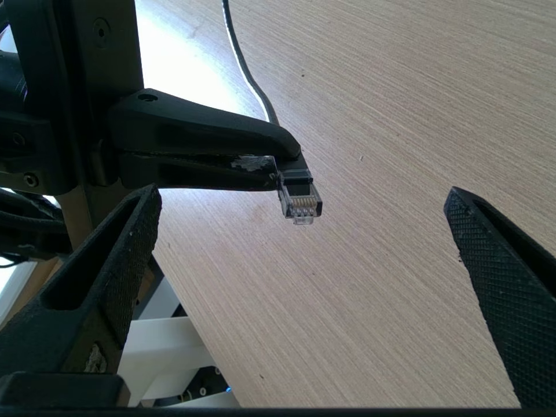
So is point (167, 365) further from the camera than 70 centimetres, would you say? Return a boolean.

false

